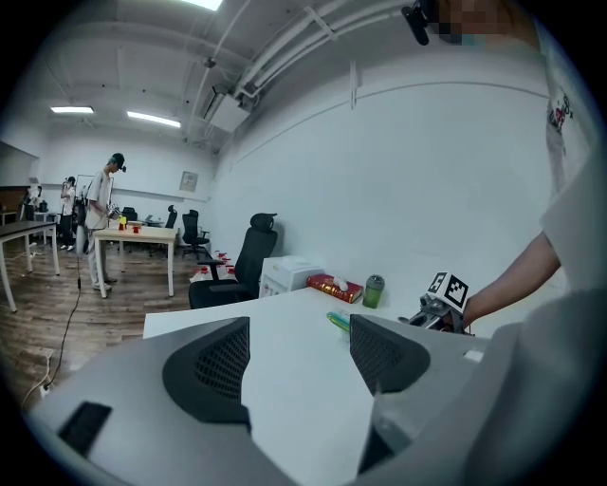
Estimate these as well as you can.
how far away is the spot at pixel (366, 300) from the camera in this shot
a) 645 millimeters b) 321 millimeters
a

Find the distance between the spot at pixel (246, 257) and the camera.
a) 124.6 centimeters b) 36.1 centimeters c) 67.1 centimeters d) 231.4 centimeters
a

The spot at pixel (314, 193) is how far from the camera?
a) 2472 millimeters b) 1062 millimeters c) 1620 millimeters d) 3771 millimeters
b

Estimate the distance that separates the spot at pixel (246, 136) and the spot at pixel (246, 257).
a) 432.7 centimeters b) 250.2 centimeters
b

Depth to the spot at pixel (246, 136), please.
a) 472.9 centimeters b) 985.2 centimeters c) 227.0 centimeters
c

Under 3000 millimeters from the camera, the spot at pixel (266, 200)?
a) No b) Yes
b

